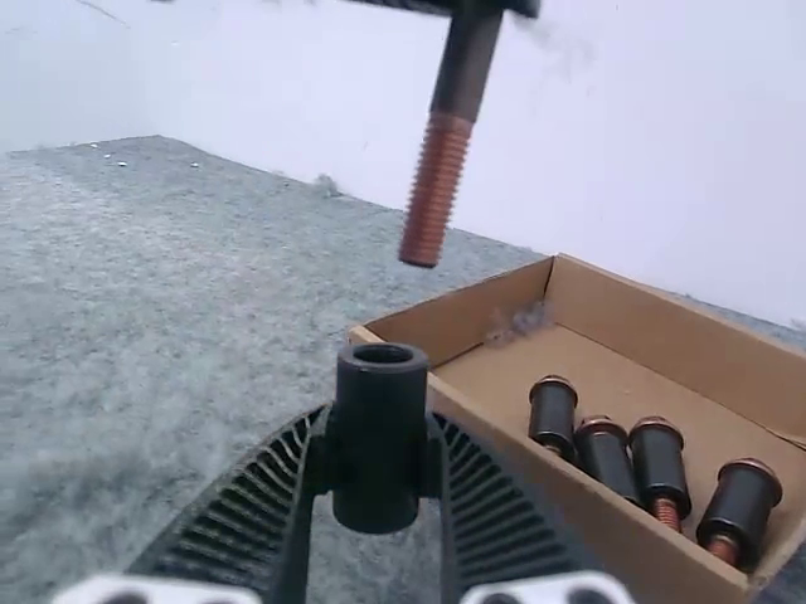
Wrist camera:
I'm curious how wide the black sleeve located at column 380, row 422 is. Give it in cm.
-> 2.1 centimeters.
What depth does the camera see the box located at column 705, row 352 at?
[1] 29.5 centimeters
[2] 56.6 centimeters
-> 1
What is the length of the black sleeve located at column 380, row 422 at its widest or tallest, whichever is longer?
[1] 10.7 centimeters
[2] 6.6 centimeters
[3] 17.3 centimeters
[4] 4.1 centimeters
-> 4
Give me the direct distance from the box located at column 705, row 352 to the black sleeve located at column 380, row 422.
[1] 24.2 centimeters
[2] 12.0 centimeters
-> 1
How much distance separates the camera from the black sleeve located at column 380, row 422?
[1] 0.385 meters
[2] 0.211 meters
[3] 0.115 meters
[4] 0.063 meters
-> 3
